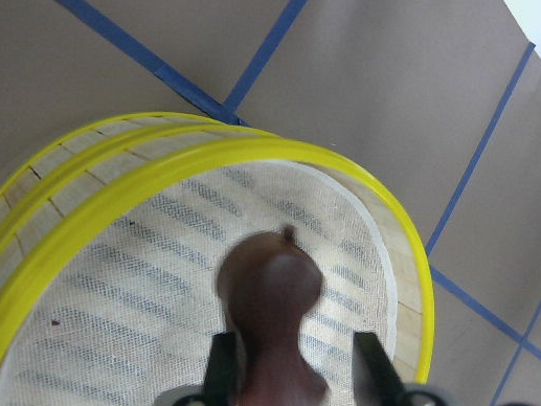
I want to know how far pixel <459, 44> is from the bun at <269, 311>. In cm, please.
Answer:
I'd say 34 centimetres.
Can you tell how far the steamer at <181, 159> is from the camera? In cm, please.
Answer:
It's roughly 17 centimetres from the lens.
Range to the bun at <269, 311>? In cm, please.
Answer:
16 centimetres or so.
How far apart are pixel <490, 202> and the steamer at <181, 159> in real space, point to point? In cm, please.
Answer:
My estimate is 39 centimetres.
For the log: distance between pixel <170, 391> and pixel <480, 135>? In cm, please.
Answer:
About 40 centimetres apart.
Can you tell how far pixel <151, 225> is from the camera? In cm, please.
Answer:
Estimated at 20 centimetres.
